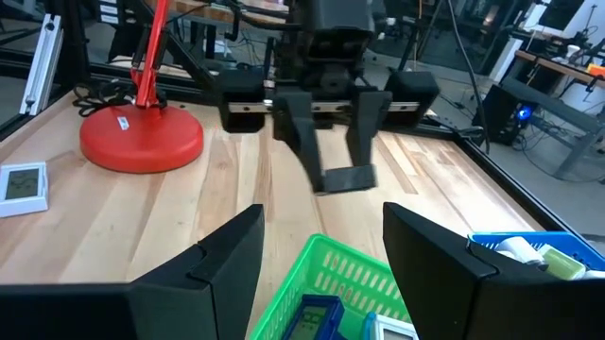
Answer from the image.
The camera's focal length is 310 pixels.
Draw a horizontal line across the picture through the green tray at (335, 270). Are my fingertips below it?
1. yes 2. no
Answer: 2
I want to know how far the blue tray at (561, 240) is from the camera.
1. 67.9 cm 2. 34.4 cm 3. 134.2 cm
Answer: 2
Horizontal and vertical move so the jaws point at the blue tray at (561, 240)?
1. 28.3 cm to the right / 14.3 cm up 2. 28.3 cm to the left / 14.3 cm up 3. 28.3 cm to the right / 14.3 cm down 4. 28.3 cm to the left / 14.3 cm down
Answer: 3
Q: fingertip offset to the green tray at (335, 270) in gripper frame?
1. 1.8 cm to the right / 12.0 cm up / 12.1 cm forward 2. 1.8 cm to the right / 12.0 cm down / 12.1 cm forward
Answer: 2
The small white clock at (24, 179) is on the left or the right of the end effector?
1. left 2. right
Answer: 1
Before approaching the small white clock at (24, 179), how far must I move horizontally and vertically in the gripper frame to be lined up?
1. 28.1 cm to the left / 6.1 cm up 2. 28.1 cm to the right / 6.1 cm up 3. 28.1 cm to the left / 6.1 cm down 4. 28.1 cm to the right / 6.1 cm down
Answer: 3
